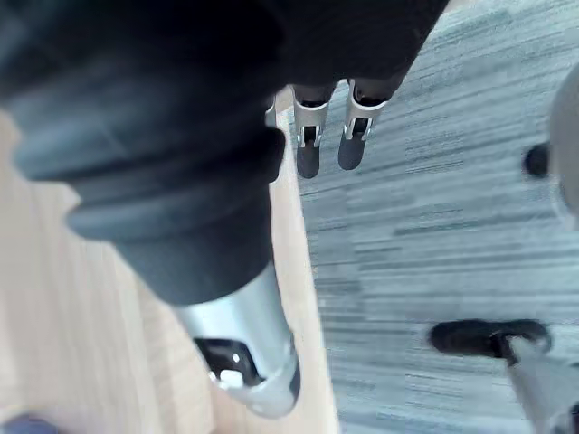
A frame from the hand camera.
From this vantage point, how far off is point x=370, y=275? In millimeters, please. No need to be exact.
617

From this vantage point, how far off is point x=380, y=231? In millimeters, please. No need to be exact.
599

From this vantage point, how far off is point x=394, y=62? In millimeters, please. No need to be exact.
78

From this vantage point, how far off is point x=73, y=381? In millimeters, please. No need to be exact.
343

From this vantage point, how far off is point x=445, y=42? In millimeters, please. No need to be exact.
516

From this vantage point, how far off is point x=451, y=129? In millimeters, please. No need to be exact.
523

